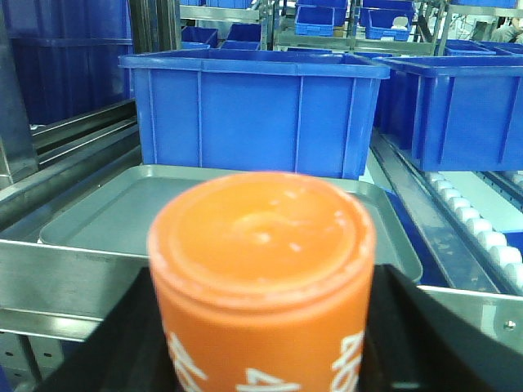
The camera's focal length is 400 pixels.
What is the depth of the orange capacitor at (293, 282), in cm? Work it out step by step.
Real size: about 4.3 cm
Endpoints: (153, 282), (372, 282)
Size in pixels = 372 - 153 = 219 px
Distance = focal length * real size / size in pixels = 400 * 4.3 / 219 = 7.9 cm
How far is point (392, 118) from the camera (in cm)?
84.3
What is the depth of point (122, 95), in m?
1.060
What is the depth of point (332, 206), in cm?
9.2
